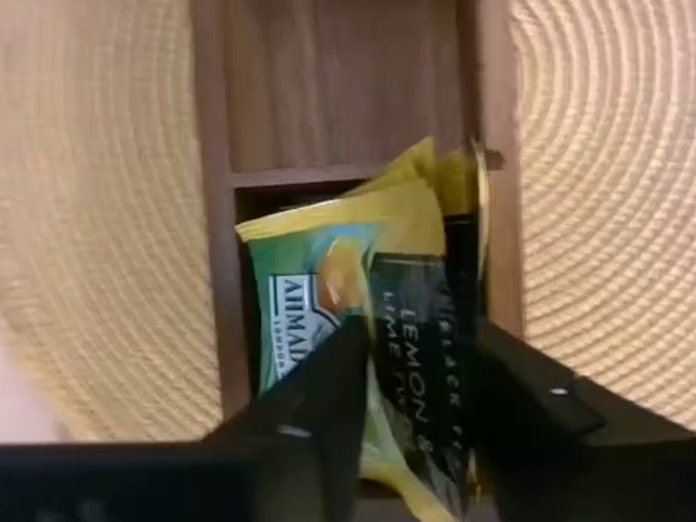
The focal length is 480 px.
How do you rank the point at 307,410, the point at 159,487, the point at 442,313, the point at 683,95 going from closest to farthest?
the point at 159,487 < the point at 307,410 < the point at 442,313 < the point at 683,95

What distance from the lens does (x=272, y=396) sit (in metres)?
0.07

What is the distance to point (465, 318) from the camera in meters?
0.10

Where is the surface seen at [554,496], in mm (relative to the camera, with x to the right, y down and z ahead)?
(28, 32, 63)

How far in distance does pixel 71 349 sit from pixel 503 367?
168 millimetres

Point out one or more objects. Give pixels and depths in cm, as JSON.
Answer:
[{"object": "green-yellow sachet", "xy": [350, 307], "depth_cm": 11.1}]

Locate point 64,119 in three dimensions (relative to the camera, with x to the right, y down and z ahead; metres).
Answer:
(-0.102, -0.051, 0.181)

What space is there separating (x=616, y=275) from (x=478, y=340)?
0.10m

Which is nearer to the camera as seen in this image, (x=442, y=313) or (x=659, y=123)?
(x=442, y=313)

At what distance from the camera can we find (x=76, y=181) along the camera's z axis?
18.2 centimetres

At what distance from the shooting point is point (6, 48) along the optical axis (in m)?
0.18

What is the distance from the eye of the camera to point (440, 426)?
0.318ft

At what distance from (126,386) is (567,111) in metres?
0.19

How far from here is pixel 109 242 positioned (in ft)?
0.60

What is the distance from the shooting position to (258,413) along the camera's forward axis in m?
0.07

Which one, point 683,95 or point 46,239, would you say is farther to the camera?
point 46,239

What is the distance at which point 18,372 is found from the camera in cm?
18.9

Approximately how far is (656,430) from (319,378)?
4.6cm
